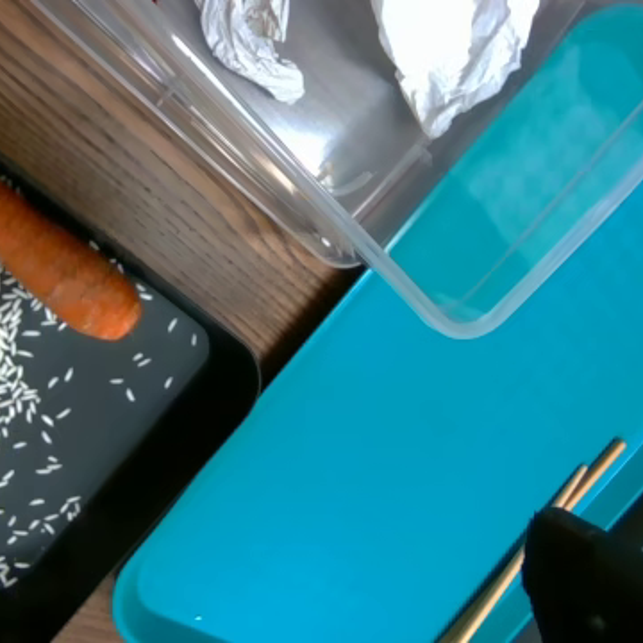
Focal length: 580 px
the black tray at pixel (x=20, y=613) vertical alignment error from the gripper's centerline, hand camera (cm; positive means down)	16.9
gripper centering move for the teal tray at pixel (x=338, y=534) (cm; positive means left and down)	[-5.2, 19.0]
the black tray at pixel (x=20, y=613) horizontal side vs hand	left
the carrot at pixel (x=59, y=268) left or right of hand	left
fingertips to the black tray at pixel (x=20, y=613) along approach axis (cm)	11.2
